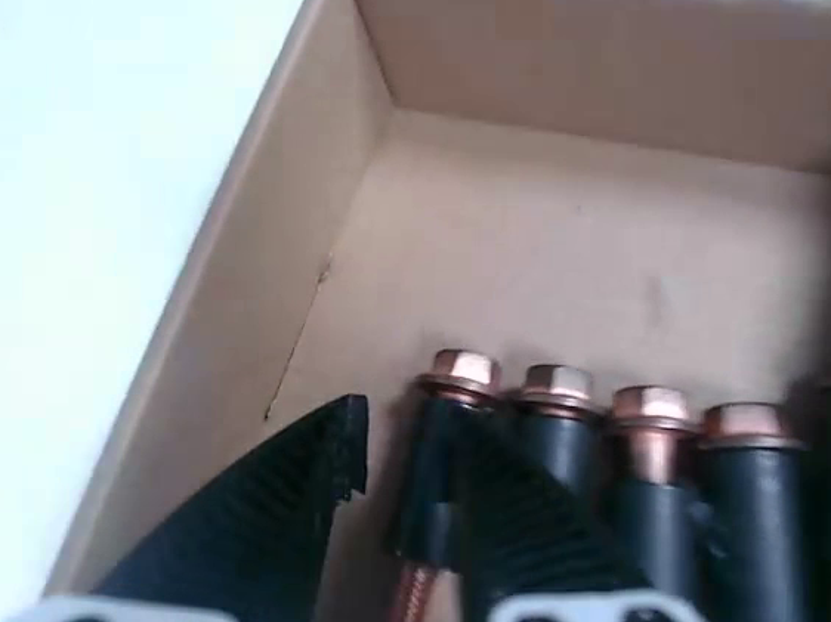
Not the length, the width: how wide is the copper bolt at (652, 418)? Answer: I'd put it at 14 mm.
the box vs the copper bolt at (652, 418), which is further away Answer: The box is further away.
